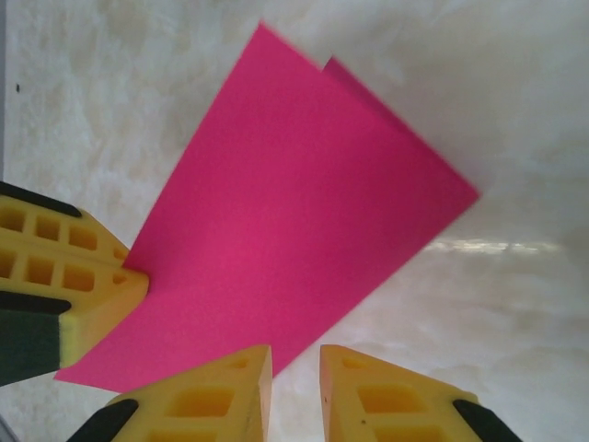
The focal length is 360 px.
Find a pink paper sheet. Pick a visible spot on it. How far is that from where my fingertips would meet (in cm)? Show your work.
Where the fingertips would meet: pixel (297, 361), depth ≈ 9.3 cm
Pink paper sheet: pixel (250, 261), depth ≈ 14.4 cm
Ahead = object depth - fingertip depth = 14.4 - 9.3 = 5.1 cm
Right of the fingertips ≈ -1.8 cm
Down from the fingertips ≈ -2.1 cm
Straight-line distance = √(ahead² + right² + down²) = √(5.1² + (-1.8)² + (-2.1)²) = 5.8 cm
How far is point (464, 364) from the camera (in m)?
0.133
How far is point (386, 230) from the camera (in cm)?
14.1
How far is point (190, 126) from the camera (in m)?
0.239
